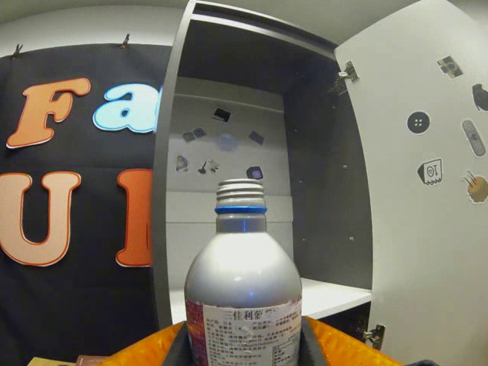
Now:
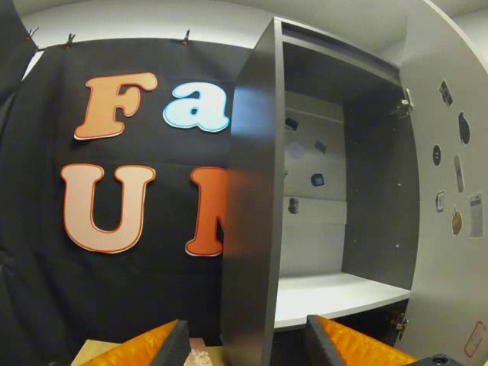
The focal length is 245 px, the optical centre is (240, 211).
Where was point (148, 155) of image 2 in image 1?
[77, 160]
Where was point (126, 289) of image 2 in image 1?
[61, 305]
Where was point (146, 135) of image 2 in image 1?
[75, 140]
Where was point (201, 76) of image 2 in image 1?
[135, 78]
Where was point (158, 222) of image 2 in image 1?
[85, 231]
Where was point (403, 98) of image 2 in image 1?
[341, 71]
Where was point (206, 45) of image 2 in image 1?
[144, 48]
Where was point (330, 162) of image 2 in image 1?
[269, 154]
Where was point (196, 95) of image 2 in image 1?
[128, 96]
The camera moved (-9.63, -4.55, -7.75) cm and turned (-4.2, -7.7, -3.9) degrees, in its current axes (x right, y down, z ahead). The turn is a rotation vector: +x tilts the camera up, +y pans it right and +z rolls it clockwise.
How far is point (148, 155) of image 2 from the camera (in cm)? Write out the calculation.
In image 1: (77, 160)
Lens distortion: too large to triangulate
Depth by eye ≈ 69.2 cm
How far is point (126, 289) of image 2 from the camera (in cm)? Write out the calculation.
In image 1: (61, 305)
Lens distortion: too large to triangulate
Depth by eye ≈ 67.2 cm
